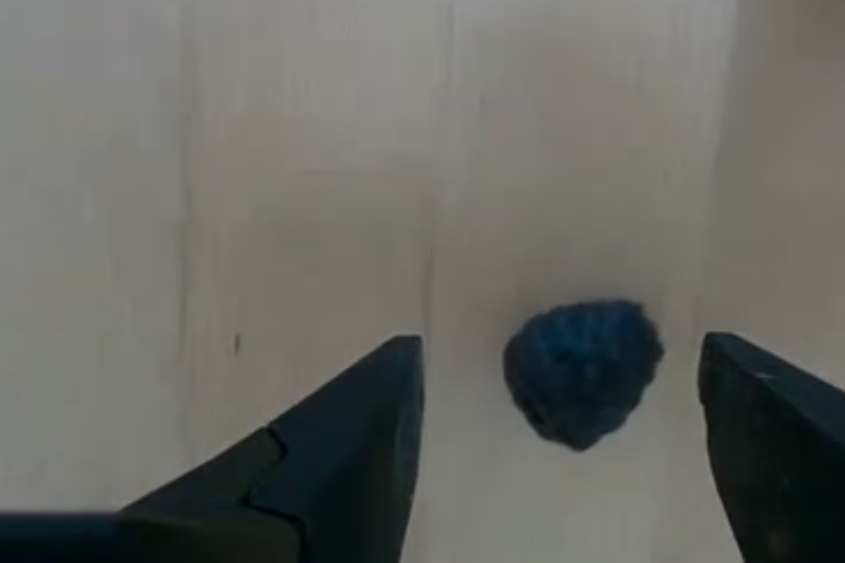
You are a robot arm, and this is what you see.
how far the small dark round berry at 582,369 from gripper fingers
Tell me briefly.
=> Measured from the fingertips, the small dark round berry at 582,369 is 7 mm away.
